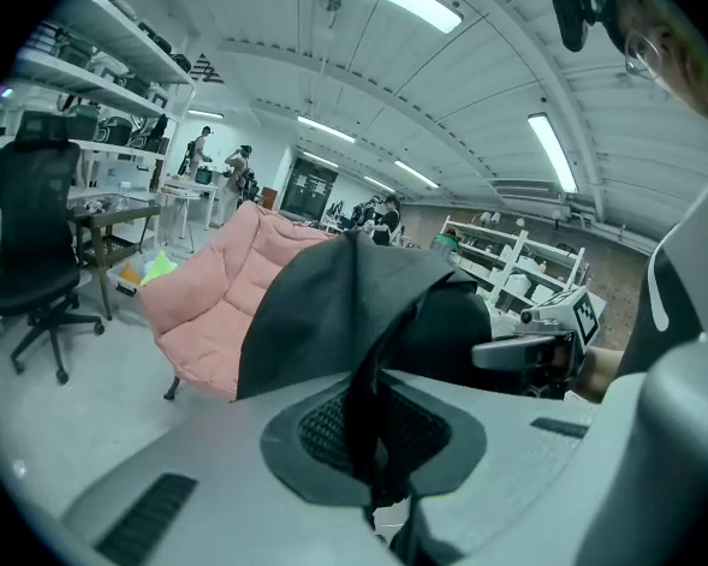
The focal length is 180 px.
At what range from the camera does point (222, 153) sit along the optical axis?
386.7 cm

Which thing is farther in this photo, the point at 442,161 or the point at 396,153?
the point at 396,153

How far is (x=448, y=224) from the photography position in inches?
157.40

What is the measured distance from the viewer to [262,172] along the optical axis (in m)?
4.464

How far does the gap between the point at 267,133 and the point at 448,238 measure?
544.2 cm

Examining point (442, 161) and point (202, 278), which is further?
point (442, 161)

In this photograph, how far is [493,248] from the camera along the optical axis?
287.5 centimetres

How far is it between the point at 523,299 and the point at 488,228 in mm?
1543

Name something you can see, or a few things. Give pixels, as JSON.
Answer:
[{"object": "backpack strap", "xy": [364, 422]}]

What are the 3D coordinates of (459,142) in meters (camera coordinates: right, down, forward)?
(1.763, -2.407, 2.329)

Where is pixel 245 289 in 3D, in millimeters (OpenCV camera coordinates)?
(-537, 30, 834)

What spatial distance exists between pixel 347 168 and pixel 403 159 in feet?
6.155

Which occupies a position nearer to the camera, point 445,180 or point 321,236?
point 321,236

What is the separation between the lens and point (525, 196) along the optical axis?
2200mm

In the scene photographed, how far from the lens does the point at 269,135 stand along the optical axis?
13.228 feet

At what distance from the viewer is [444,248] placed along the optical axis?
118.21 inches

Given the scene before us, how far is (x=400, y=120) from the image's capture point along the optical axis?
8.215 feet

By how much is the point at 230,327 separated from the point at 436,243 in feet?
10.713
